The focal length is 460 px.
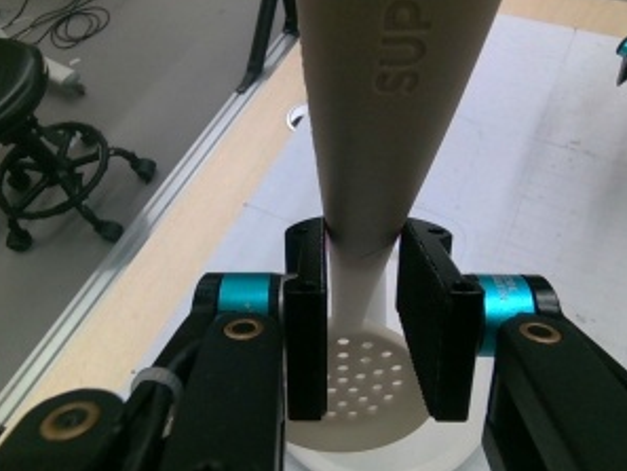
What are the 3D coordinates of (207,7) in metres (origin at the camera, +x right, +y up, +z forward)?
(-0.404, 0.873, 1.749)

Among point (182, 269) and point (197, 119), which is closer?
point (182, 269)

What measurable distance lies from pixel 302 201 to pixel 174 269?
15.2 centimetres

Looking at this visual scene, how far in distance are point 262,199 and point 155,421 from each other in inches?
17.59

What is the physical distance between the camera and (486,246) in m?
0.442

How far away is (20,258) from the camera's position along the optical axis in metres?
1.301

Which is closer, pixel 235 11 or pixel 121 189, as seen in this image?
pixel 121 189

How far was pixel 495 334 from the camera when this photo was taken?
7.7 cm

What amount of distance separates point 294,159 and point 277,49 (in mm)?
1188

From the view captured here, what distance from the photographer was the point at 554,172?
1.554 feet

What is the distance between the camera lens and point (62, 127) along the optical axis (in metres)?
1.314

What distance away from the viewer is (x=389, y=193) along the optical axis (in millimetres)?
86

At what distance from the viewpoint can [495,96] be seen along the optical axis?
0.534 metres

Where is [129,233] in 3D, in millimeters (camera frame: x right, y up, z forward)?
(-516, 6, 1293)

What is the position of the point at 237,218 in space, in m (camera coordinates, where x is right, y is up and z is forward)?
(-0.081, 0.018, 0.491)

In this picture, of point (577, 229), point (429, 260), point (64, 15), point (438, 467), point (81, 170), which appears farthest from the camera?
point (64, 15)

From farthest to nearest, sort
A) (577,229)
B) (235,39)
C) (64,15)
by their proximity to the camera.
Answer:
(64,15), (235,39), (577,229)

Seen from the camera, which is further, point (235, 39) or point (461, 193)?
point (235, 39)

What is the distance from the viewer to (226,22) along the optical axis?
168.8cm

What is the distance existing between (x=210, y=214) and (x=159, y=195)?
897 millimetres

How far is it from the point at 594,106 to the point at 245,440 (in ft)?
1.930

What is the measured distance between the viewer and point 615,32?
0.571 m

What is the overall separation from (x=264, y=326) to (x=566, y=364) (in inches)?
1.67
